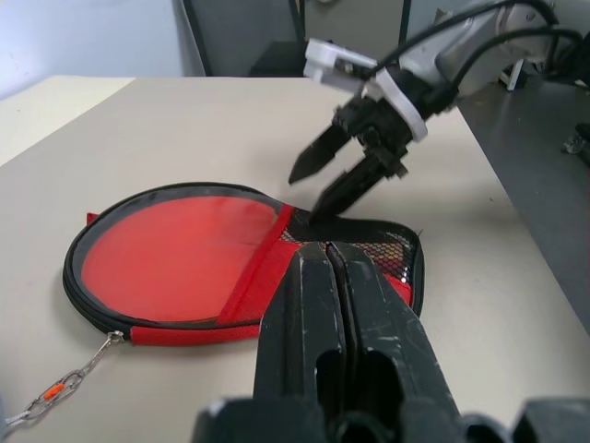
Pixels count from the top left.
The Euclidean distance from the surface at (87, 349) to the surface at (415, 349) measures 24.6 centimetres.
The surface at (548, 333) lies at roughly 23.4 centimetres from the camera.
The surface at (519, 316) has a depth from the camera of 24.6 centimetres.
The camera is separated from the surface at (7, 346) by 24.4 centimetres.
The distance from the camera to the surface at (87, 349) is 23.9 centimetres.
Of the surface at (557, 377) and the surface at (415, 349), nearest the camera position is the surface at (415, 349).
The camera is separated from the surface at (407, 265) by 25.3 centimetres.
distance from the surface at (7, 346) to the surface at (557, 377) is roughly 35.2 centimetres
